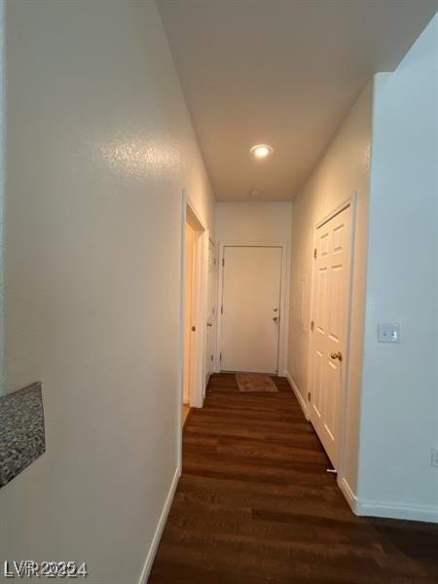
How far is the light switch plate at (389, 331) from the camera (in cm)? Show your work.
Endpoints: (377, 333), (399, 333)
True span ≈ 13.2 cm
Span in pixels = 399 - 377 = 22 px
Focal length ≈ 270 px
Distance from the camera = focal length * true span / span in pixels = 270 * 13.2 / 22 = 162.0 cm
